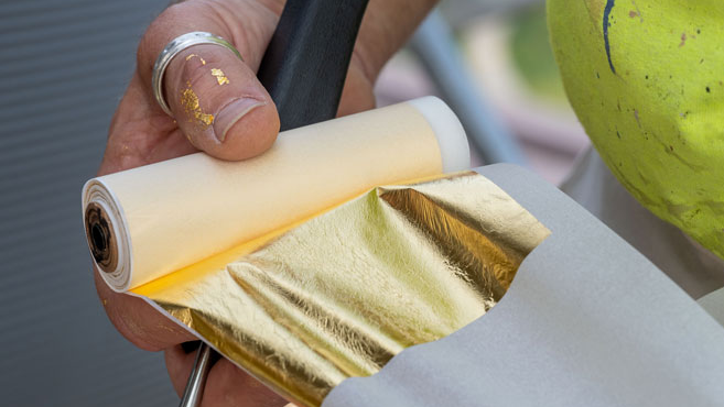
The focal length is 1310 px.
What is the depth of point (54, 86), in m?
0.437
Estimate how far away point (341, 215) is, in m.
0.295
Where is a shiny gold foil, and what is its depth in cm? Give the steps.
Position in the image: (355, 284)
Endpoints: (200, 333), (540, 224)
Apparent size = √((540 - 200)² + (333 - 224)²) = 357 px
Actual size ≈ 7.7 cm
Depth = focal length · actual size / apparent size = 1310 · 7.7 / 357 = 28.3 cm
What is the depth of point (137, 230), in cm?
27.9
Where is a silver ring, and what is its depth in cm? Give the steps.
Position in the image: (177, 50)
Endpoints: (153, 85), (212, 33)
Apparent size = √((212 - 153)² + (85 - 33)²) = 79 px
Actual size ≈ 1.9 cm
Depth = focal length · actual size / apparent size = 1310 · 1.9 / 79 = 31.5 cm
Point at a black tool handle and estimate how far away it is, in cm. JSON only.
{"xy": [321, 24], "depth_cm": 33.5}
